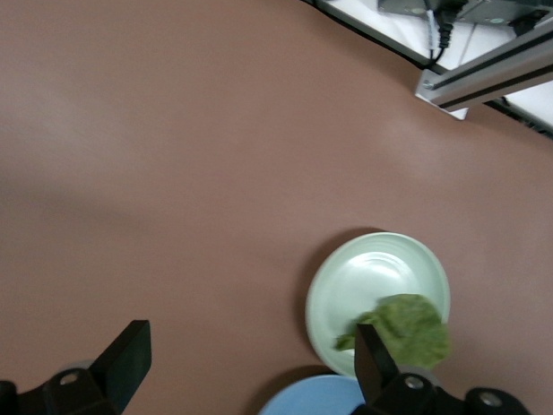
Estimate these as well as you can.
the surface at x=423, y=212 distance from the mint plate located at x=367, y=275 (cm) = 12.0
lettuce position in the image = x=409, y=324
depth to the surface at x=476, y=28 (cm) = 49.1
